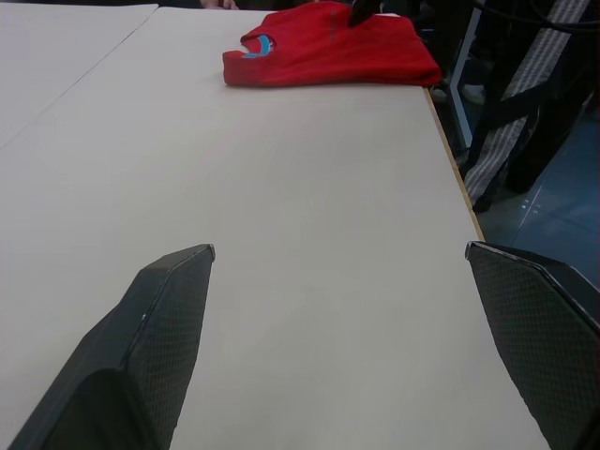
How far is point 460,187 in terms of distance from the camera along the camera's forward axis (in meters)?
0.279

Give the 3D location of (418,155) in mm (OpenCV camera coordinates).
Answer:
(98, -58, 306)

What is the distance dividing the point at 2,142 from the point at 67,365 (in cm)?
34.4

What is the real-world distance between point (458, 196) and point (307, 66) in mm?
235

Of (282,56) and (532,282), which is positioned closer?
(532,282)

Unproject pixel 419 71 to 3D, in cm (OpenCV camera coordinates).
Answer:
(13.1, -16.8, 40.2)

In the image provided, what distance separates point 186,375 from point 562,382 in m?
0.072

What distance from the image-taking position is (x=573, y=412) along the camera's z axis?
0.062 meters

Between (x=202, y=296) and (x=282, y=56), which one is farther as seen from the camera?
(x=282, y=56)

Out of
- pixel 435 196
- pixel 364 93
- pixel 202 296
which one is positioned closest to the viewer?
pixel 202 296

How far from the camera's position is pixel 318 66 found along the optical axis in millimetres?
408

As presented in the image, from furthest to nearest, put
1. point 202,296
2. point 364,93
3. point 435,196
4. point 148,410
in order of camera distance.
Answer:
point 364,93 → point 435,196 → point 202,296 → point 148,410

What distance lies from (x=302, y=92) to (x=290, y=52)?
2.83 inches

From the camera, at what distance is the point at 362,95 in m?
0.381

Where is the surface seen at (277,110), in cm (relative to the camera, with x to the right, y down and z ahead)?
(-2.1, -11.0, 35.4)

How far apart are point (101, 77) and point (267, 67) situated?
0.185m

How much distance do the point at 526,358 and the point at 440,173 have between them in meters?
0.233

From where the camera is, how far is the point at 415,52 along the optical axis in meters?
0.443

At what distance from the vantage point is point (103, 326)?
6.1 cm

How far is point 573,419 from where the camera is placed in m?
0.062

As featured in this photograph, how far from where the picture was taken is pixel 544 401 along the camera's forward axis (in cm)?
7.0

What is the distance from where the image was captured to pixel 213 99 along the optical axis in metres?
0.368

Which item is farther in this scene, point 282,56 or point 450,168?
point 282,56
